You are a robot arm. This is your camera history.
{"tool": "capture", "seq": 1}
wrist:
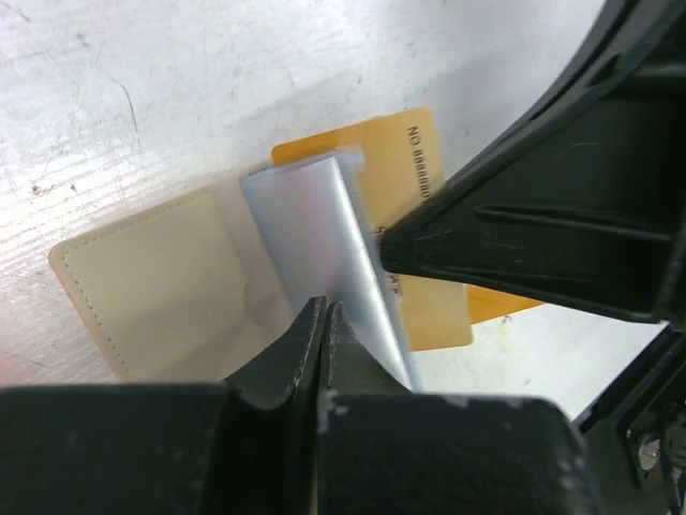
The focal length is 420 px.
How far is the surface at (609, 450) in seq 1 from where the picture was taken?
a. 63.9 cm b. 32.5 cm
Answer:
b
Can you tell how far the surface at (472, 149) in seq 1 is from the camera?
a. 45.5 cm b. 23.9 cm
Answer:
b
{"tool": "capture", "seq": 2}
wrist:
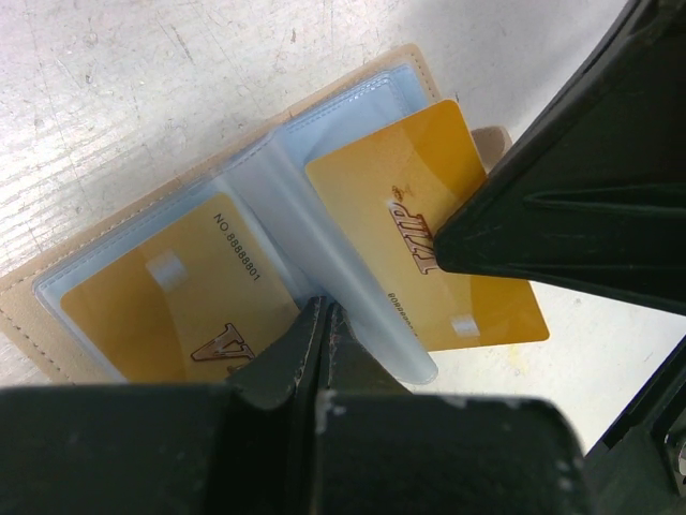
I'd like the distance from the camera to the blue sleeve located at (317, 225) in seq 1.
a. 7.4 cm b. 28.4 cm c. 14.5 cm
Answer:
c
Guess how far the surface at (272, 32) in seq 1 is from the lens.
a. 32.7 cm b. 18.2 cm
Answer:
b
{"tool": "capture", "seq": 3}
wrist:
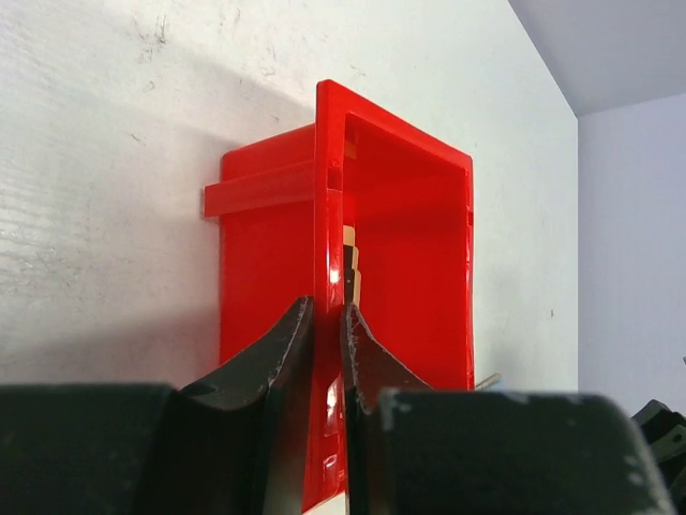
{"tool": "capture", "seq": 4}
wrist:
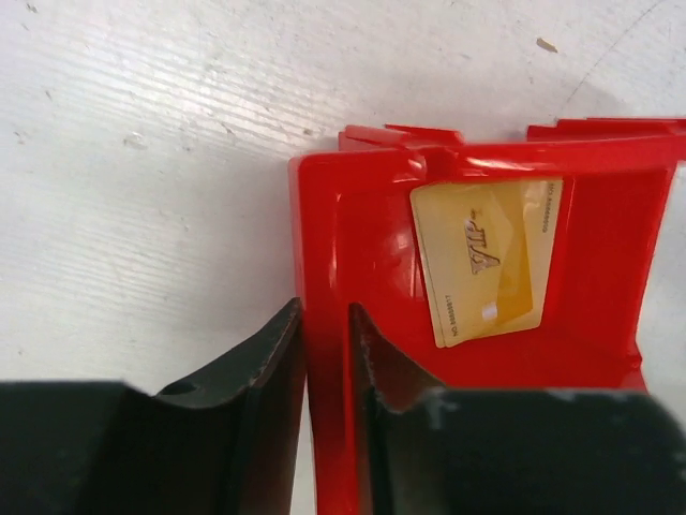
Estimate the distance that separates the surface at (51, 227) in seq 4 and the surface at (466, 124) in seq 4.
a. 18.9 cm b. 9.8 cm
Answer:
a
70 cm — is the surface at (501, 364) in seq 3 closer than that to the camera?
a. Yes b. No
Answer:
a
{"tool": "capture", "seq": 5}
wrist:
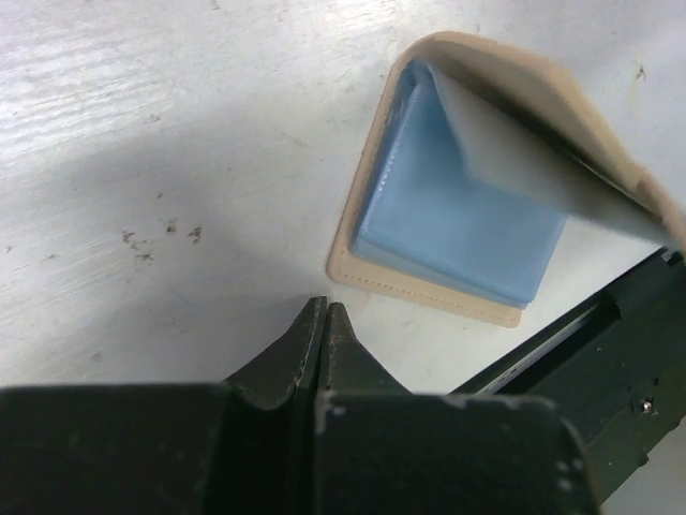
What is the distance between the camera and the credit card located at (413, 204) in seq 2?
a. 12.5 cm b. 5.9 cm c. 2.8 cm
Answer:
a
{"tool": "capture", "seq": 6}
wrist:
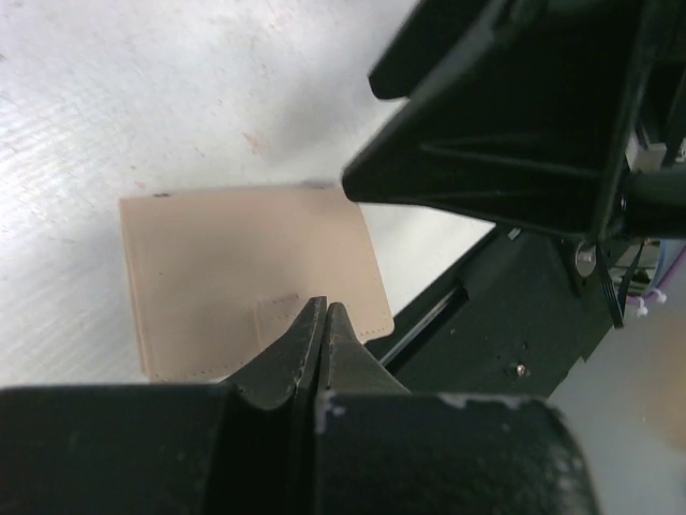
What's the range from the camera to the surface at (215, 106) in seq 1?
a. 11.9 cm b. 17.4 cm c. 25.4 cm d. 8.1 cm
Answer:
b
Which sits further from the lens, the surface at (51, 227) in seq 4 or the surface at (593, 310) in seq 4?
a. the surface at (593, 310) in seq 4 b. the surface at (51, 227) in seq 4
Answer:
a
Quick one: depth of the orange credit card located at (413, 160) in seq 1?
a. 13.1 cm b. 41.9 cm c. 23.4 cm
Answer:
a
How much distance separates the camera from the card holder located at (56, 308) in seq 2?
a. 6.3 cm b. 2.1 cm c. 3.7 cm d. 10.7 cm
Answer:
d
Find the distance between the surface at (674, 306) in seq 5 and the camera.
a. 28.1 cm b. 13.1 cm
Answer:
a
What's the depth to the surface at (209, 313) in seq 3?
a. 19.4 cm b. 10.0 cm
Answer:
a
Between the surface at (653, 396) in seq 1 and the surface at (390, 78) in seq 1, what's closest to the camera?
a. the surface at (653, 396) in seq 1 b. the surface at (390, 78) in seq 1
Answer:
b
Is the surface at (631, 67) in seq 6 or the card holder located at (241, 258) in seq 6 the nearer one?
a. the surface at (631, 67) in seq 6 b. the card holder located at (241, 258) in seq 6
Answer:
a
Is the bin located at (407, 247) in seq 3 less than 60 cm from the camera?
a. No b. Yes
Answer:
b
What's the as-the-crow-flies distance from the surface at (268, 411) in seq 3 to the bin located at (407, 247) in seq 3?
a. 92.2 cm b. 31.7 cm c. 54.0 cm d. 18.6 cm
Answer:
d
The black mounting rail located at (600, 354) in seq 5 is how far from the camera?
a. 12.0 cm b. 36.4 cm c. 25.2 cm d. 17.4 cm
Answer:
c
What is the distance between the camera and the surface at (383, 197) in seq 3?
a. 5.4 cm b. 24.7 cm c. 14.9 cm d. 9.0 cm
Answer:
b
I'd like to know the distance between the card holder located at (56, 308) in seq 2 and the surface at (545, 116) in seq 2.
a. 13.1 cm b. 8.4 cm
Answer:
a
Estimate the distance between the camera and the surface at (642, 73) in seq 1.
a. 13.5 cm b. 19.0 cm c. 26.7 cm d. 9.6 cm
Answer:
d
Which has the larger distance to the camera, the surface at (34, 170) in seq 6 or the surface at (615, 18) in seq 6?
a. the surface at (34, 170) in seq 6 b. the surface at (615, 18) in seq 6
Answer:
a
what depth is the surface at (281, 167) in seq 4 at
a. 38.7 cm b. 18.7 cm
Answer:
b
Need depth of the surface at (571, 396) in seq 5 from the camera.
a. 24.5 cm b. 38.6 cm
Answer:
a
